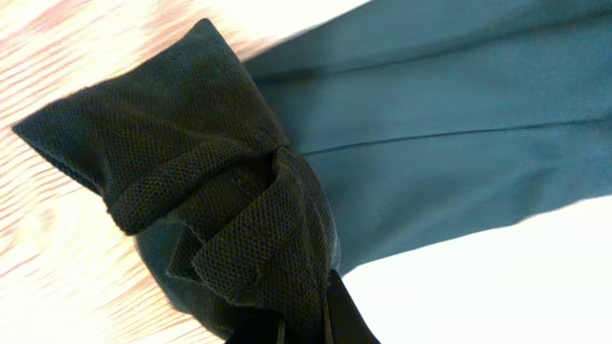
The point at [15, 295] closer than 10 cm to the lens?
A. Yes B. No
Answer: B.
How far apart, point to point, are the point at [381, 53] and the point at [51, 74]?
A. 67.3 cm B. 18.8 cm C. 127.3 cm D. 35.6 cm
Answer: B.
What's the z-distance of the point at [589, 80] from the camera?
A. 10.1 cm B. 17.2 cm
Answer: B.
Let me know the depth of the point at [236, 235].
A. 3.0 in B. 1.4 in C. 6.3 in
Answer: A.
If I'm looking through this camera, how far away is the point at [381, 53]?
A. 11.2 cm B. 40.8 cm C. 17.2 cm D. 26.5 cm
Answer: C.
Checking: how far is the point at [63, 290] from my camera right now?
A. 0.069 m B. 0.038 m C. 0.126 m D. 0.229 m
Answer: D.
